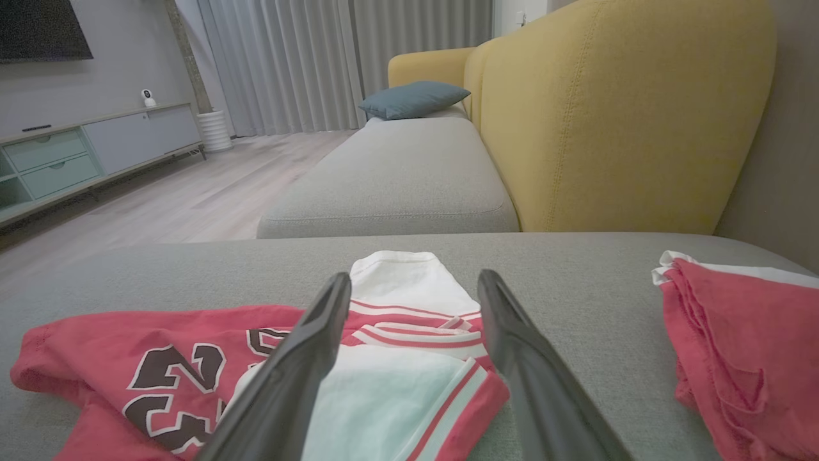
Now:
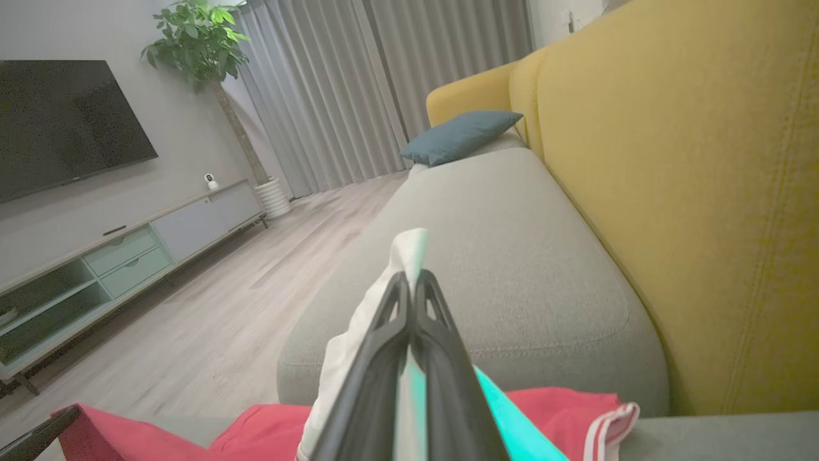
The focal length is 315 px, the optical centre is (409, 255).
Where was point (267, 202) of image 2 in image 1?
[208, 132]
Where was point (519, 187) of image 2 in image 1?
[455, 140]
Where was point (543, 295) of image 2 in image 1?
[456, 189]
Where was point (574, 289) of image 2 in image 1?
[474, 189]
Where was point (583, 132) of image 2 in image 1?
[503, 102]
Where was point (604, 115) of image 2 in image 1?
[514, 87]
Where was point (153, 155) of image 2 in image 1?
[88, 55]
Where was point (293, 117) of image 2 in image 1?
[247, 50]
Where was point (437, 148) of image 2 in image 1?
[395, 105]
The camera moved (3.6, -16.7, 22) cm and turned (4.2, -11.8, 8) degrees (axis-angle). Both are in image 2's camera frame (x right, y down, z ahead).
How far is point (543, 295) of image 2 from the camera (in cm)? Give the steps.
Same point in image 1: (456, 189)
Lens distortion: small
Corrected for the turn = (456, 189) rotated by (-4.2, 11.8, -8) degrees = (515, 199)
Shift in y = 199 - 295 = -96 px
Pixels from centre = 199 - 255 = -56 px
Depth = (focal length · move down - pixels from centre · move ahead) / shift = (315 · (-16.7) - (-56) · 22) / (-96) = (-5260.5 - (-1232)) / (-96) = -4028.5 / (-96) = 42.0 cm
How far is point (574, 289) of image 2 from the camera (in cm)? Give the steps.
Same point in image 1: (474, 189)
Lens distortion: small
Corrected for the turn = (474, 189) rotated by (-4.2, 11.8, -8) degrees = (535, 196)
Shift in y = 196 - 289 = -93 px
Pixels from centre = 196 - 255 = -59 px
Depth = (focal length · move down - pixels from centre · move ahead) / shift = (315 · (-16.7) - (-59) · 22) / (-93) = (-5260.5 - (-1298)) / (-93) = -3962.5 / (-93) = 42.6 cm
